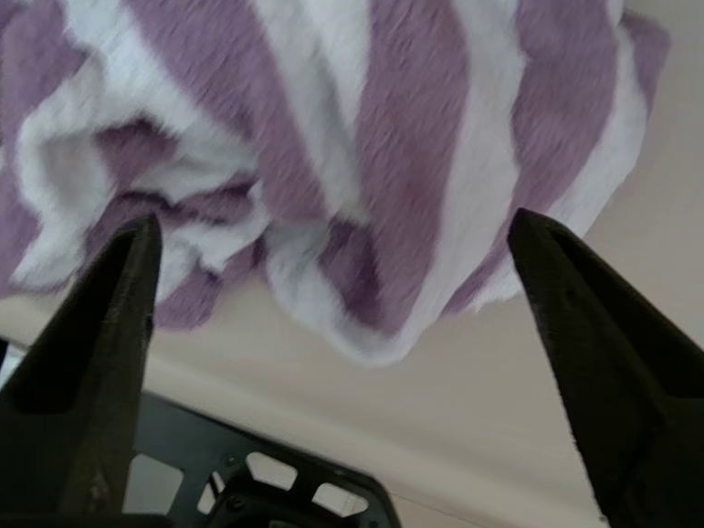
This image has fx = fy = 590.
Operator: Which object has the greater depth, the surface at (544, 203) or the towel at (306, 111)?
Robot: The surface at (544, 203)
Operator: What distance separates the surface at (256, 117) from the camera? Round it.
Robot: Approx. 14 centimetres
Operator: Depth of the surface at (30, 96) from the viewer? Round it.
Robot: Approx. 14 centimetres
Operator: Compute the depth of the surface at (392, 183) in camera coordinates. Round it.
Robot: Approx. 14 centimetres
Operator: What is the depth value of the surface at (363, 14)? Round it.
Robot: Approx. 14 centimetres
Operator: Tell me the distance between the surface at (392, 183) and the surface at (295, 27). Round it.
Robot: Approx. 4 centimetres
